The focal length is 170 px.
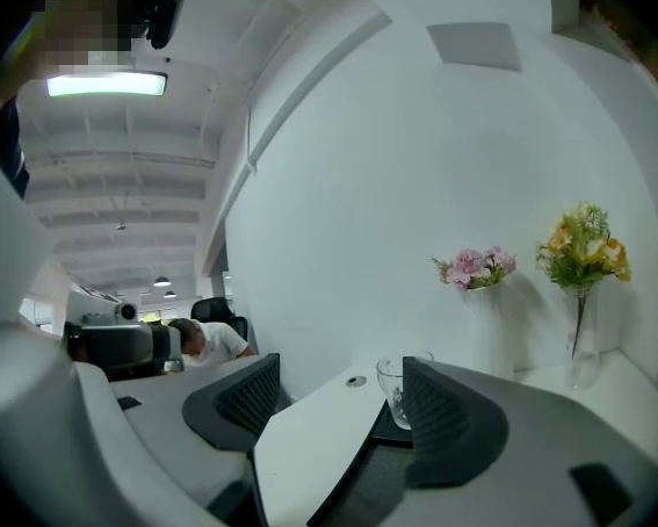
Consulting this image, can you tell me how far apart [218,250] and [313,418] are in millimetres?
3091

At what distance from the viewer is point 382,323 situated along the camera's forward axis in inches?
20.03

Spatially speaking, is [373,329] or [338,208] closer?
[373,329]

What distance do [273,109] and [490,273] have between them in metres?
1.38

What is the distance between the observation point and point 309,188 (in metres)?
0.74

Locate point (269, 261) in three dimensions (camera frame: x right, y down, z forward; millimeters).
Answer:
(-357, -11, 1035)

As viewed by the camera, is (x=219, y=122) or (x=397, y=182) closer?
(x=397, y=182)

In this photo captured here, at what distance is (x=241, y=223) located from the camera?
1.42 meters

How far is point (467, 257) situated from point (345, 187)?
462 mm

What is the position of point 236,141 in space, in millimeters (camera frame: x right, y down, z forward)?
(-952, -1231, 1469)

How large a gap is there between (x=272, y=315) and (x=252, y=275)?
379 millimetres

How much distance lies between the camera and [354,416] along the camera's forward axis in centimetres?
34.5

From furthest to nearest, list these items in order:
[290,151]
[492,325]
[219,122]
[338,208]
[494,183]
[219,122], [290,151], [338,208], [494,183], [492,325]

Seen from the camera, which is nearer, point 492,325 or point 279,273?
point 492,325

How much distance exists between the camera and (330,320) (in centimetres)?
67.5

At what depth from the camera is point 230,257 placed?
1.74m

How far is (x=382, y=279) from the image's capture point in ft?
1.66

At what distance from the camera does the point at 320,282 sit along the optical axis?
707 millimetres

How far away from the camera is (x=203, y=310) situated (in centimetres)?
119.7

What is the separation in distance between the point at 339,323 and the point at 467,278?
0.48 meters

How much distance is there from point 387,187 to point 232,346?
1185 millimetres

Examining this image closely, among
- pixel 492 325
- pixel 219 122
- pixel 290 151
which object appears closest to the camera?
pixel 492 325

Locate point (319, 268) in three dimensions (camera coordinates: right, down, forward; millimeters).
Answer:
(-38, 21, 706)
